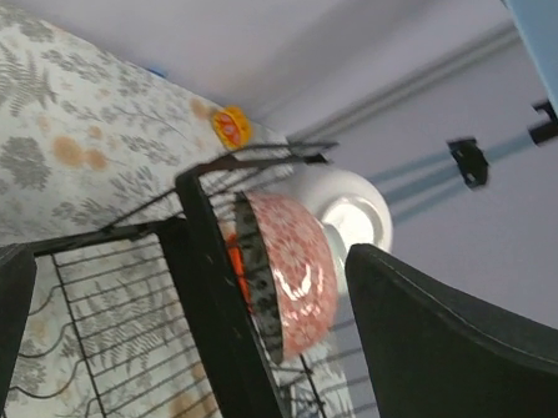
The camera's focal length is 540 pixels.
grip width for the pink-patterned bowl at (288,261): 5.4 cm
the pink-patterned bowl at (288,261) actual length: 9.5 cm
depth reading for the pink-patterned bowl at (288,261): 30.4 cm
